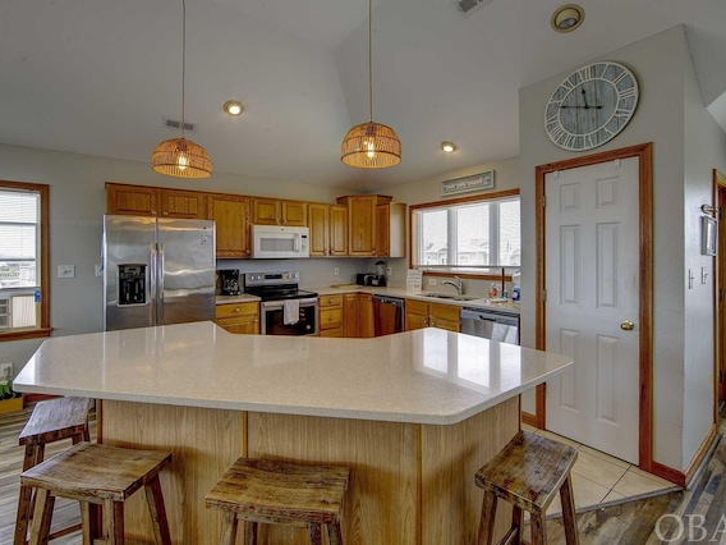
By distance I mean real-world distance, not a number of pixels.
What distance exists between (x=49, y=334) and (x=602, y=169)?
4921 mm

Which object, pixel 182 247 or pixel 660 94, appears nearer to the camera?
pixel 660 94

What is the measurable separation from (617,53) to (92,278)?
190 inches

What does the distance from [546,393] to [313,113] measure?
3.38 meters

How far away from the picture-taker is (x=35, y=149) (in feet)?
11.6

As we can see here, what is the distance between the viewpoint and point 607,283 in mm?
2475

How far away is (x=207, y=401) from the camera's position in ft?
4.02

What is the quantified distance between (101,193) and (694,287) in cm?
505

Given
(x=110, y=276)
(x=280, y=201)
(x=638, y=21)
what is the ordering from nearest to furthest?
(x=638, y=21) → (x=110, y=276) → (x=280, y=201)

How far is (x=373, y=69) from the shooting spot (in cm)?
338

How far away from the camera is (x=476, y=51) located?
282 centimetres

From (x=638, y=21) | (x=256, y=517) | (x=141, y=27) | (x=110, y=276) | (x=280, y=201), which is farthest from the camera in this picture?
(x=280, y=201)

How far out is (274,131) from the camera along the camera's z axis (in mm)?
4064

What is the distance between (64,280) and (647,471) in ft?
16.5

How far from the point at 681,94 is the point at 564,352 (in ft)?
5.65

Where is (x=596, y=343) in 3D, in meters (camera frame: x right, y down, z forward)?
(1.57, 0.48, 2.55)

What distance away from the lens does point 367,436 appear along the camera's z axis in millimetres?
1364

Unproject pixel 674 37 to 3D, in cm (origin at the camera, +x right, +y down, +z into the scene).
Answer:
(176, -133, 214)

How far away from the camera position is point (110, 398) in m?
1.28

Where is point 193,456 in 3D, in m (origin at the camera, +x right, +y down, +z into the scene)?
(-0.68, 0.73, 1.50)

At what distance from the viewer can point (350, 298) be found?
5.04 metres

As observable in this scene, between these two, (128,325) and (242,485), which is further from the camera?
(128,325)

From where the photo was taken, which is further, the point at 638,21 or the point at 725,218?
the point at 725,218
